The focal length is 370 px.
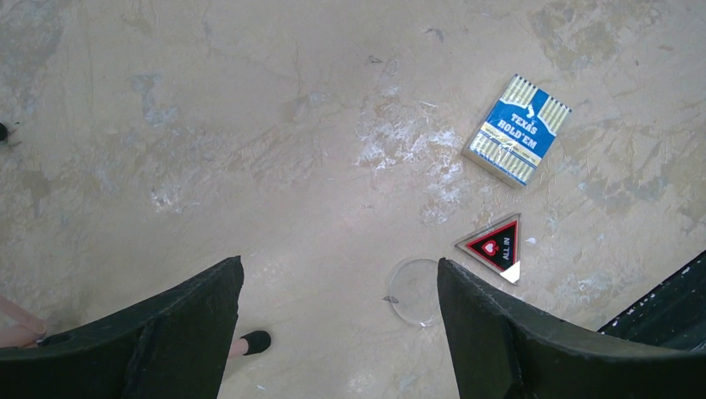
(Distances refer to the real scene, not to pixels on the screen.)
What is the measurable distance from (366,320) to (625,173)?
30.0 cm

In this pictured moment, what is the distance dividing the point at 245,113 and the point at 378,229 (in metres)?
0.174

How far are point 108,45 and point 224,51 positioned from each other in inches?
4.59

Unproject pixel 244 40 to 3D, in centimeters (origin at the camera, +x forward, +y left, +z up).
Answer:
(37.3, 10.9, 16.0)

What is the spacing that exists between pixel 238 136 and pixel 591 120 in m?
0.357

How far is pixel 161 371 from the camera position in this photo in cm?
8.4

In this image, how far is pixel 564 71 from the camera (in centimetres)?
37.3

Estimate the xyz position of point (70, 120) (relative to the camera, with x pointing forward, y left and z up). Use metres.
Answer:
(0.364, 0.278, 0.077)

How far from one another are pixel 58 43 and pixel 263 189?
0.834ft

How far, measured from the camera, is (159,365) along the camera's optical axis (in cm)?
8.4

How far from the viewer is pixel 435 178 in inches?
14.23

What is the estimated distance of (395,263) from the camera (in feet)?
1.159

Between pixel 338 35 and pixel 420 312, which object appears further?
pixel 338 35

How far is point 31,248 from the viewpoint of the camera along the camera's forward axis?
35.1cm

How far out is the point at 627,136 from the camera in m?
0.367

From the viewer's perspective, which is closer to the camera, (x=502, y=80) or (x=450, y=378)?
(x=450, y=378)

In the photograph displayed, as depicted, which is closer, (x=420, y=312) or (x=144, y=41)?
(x=420, y=312)

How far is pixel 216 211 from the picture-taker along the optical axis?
1.170 feet

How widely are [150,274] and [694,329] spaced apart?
1.733 feet

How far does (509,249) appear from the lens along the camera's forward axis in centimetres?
34.9

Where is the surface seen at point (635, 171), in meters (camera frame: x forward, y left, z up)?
(0.364, -0.287, 0.029)
